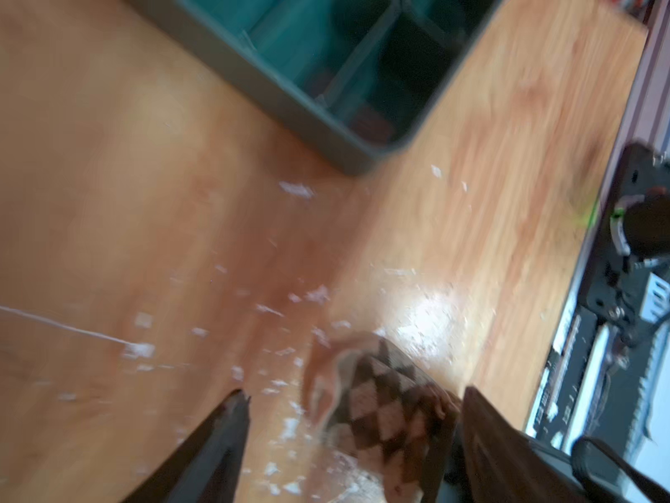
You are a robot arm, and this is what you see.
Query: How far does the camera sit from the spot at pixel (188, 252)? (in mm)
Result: 245
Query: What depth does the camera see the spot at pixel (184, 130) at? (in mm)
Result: 251
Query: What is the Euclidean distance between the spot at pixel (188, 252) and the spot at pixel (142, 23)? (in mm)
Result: 194
